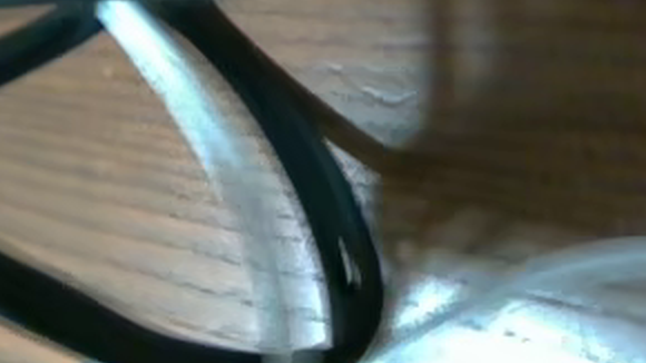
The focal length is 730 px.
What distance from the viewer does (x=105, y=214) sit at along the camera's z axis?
146 millimetres

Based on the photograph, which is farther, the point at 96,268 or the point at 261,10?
the point at 96,268

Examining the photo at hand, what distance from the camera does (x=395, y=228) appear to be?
0.12 meters

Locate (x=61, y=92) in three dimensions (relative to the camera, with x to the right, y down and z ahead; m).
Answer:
(-0.054, -0.018, 0.144)

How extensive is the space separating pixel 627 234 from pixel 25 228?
0.392 ft

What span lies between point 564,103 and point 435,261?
1.27 inches

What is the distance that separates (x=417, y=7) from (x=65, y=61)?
0.07 m

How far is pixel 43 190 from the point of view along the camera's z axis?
0.15m

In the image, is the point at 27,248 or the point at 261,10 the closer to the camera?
the point at 261,10

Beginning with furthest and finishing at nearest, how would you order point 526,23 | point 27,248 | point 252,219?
point 27,248 > point 252,219 > point 526,23

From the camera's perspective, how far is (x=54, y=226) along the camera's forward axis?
15.3 centimetres

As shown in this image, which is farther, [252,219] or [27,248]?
[27,248]

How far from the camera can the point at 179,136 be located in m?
0.14

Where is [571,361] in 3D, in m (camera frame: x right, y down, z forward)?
(0.038, 0.028, 0.118)

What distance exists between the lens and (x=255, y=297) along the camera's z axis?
137 millimetres

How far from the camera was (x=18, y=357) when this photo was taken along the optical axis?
166 mm

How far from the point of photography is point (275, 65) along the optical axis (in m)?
0.12

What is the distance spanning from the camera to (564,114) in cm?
11.1

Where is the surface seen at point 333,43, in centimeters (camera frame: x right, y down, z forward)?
(0.1, -2.3, 12.1)

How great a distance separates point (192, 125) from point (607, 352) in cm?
7.7

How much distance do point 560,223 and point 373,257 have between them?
30 millimetres

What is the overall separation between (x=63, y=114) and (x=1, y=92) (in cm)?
1.8

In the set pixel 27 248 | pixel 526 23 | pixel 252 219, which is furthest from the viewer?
pixel 27 248
